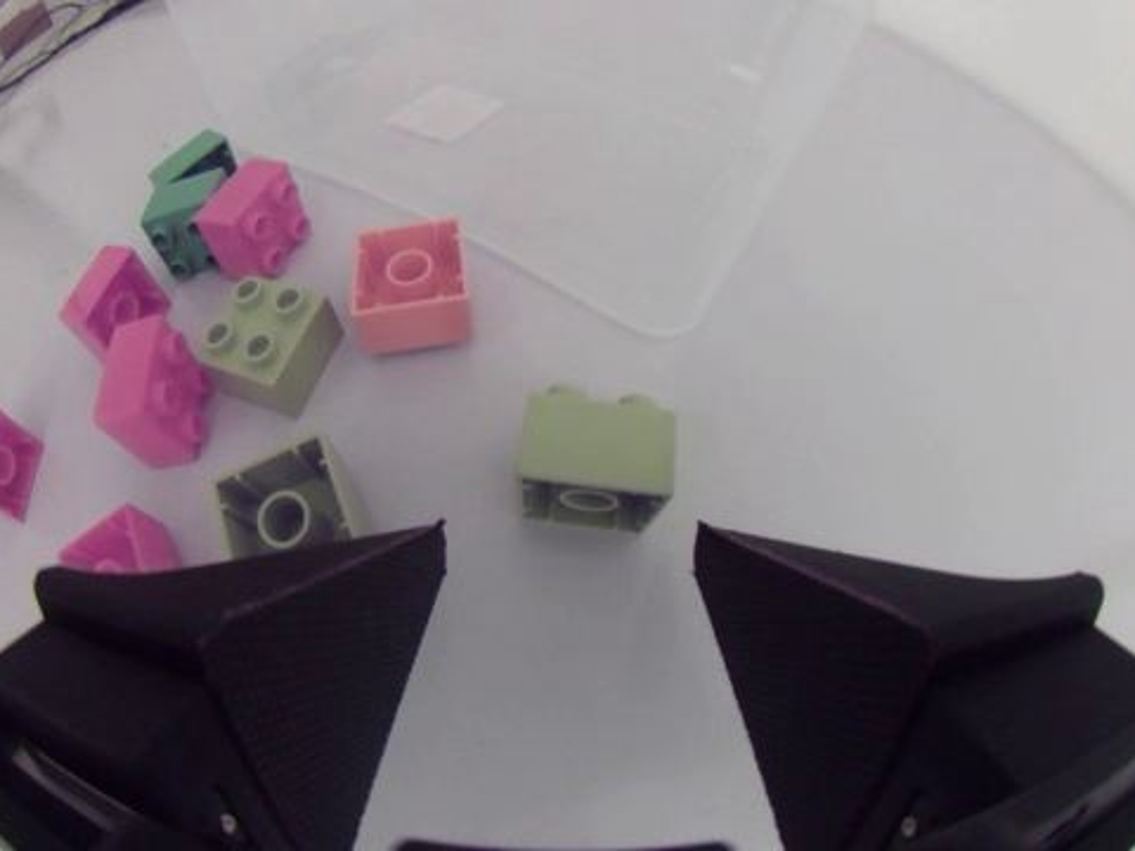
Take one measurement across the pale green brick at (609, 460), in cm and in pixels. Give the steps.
Physical span ≈ 3.1 cm
Opposite edges: (518, 449), (675, 469)
Span in the image = sqrt((675 - 518)^2 + (469 - 449)^2) = 158 px
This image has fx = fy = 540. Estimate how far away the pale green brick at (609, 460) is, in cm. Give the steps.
Depth = focal length * physical span / span in the image = 540 * 3.1 / 158 = 10.6 cm
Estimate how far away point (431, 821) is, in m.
0.091
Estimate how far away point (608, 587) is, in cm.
12.3
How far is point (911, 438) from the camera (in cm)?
15.0
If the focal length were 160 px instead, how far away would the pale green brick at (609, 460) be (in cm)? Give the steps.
Depth = focal length * physical span / span in the image = 160 * 3.1 / 158 = 3.1 cm
